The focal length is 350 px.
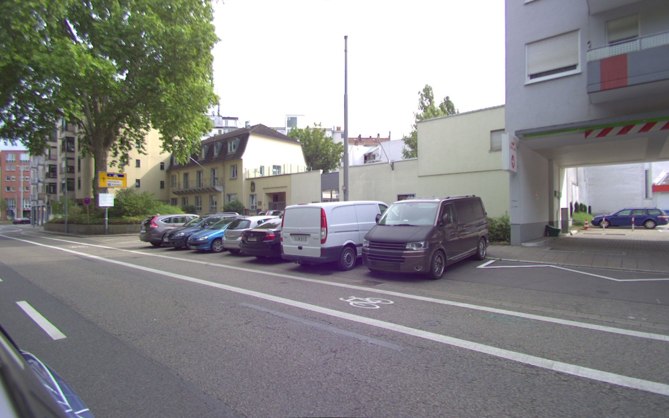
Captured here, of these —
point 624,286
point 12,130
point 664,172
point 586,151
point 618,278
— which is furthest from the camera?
point 664,172

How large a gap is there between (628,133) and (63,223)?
4347 centimetres

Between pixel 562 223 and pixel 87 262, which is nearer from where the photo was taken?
pixel 87 262

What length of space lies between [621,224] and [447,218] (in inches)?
967

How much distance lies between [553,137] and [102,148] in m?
34.8

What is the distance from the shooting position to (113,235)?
92.1ft

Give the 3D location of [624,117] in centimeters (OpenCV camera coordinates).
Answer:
(862, -258, 1016)

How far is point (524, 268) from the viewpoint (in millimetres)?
8786

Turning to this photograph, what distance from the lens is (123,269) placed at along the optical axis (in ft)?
33.2

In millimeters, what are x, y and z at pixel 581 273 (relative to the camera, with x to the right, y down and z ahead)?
(5774, 1465, 7960)

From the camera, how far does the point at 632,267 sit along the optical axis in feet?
27.4

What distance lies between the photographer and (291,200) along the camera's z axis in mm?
34361

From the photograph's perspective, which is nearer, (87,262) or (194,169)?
(87,262)

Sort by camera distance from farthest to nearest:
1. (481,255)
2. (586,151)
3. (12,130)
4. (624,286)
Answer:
1. (12,130)
2. (586,151)
3. (481,255)
4. (624,286)

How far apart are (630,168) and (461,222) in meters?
46.1

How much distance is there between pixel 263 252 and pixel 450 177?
1676 centimetres

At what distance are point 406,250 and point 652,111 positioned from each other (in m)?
8.34

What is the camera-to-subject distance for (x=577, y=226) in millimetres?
24038

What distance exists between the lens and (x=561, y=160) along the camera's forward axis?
17.5 metres

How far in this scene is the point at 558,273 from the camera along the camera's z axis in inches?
317

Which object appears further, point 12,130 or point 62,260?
point 12,130

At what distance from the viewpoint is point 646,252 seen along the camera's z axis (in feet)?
33.5

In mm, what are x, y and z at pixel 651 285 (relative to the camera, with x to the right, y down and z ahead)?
(6234, 1456, 6736)
